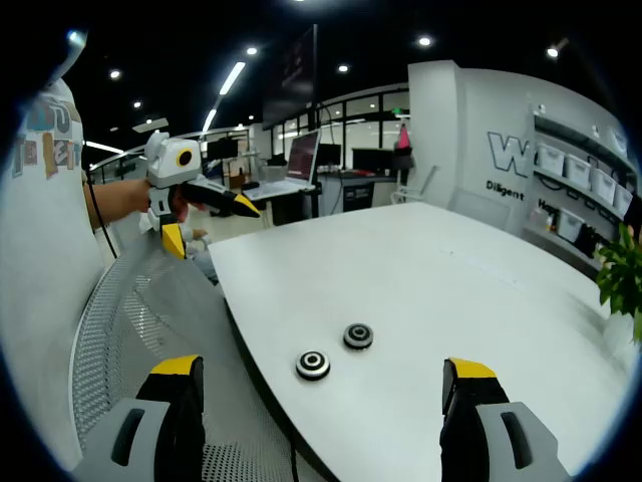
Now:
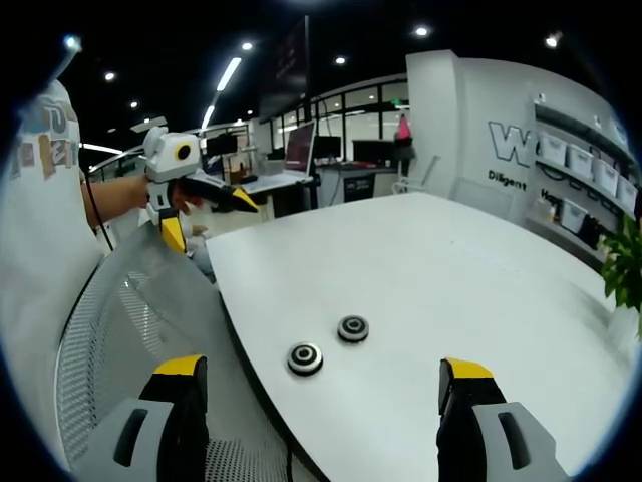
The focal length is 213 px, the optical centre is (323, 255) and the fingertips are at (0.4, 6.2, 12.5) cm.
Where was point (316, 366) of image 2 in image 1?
[323, 372]
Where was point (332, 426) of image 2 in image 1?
[340, 429]
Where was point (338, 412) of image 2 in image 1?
[346, 415]
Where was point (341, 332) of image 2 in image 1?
[347, 339]
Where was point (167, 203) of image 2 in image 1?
[167, 209]
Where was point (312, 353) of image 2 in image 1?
[320, 359]
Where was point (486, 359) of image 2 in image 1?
[486, 363]
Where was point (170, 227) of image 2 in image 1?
[170, 233]
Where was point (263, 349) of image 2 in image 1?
[270, 355]
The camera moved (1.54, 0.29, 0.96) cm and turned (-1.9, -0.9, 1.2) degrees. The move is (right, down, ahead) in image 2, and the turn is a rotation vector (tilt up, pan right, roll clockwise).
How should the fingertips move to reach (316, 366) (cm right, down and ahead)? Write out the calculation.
In image 1: (323, 372)
Lens distortion: too large to triangulate
Depth by eye ≈ 22.2 cm
Right of the camera ≈ -0.8 cm
Down from the camera ≈ 12.9 cm
Offset = (right, down, depth) − fingertips = (-0.8, 12.9, 22.2) − (0.4, 6.2, 12.5) = (-1.2, 6.7, 9.7) cm
Is that point where the fingertips would close? no
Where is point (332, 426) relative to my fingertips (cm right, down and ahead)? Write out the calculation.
In image 1: (340, 429)
Lens distortion: too large to triangulate
Depth by eye ≈ 16.6 cm
Right of the camera ≈ 0.9 cm
Down from the camera ≈ 17.5 cm
Offset = (right, down, depth) − fingertips = (0.9, 17.5, 16.6) − (0.4, 6.2, 12.5) = (0.5, 11.3, 4.1) cm
Is that point where the fingertips would close? no
